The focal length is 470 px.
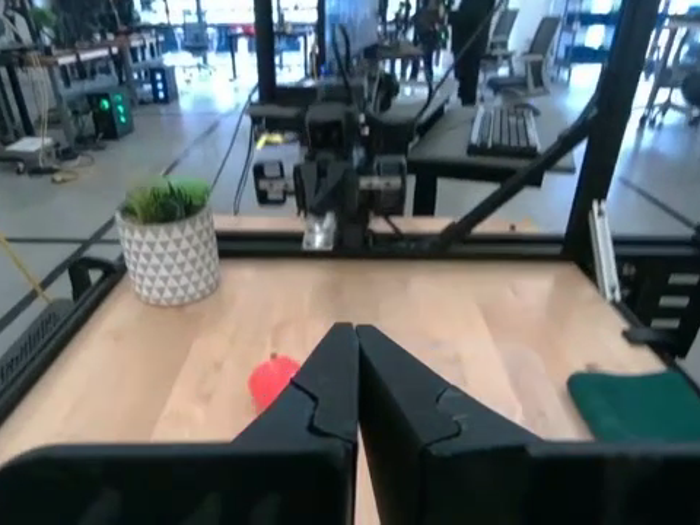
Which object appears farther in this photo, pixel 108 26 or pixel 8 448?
pixel 108 26

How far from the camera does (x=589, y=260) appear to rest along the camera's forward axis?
760 mm

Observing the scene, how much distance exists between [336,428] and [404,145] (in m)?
1.082

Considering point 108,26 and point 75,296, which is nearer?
point 75,296

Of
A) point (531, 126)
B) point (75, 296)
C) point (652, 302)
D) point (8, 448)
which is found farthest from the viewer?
point (531, 126)

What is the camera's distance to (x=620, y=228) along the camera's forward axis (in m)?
2.900

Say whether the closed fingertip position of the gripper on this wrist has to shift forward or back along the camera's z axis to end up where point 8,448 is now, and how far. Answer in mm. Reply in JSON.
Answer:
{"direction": "forward", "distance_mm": 317}

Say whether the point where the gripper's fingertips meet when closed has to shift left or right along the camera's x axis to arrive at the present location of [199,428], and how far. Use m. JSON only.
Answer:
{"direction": "left", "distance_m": 0.154}

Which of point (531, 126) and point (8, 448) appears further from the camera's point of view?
point (531, 126)

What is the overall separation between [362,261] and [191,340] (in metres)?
0.306

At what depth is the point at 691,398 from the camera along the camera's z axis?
0.492m

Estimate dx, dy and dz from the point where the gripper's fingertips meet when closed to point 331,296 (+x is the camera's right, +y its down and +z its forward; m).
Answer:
(-0.030, 0.029, 0.571)

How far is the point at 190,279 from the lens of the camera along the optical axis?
0.640m

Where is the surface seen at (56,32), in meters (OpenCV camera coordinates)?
(-2.543, -1.989, 3.887)

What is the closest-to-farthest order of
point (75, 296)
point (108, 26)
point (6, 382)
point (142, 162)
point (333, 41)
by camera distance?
point (6, 382) < point (333, 41) < point (75, 296) < point (142, 162) < point (108, 26)

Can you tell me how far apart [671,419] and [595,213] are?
34.7 cm

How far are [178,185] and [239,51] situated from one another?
17.011ft

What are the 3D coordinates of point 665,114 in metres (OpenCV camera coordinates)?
(3.330, -1.567, 5.225)

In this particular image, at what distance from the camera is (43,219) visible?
2918 millimetres

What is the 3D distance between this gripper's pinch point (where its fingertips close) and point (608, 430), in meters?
0.449

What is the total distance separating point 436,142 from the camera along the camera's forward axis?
1.171 m

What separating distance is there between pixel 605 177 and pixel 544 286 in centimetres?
18.3

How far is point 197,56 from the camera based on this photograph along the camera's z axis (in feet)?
16.744

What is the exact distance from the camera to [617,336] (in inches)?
24.28

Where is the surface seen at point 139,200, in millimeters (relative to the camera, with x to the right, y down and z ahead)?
(-275, -81, 597)

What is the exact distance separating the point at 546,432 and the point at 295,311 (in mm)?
332

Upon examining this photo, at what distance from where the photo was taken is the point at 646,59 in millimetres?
634
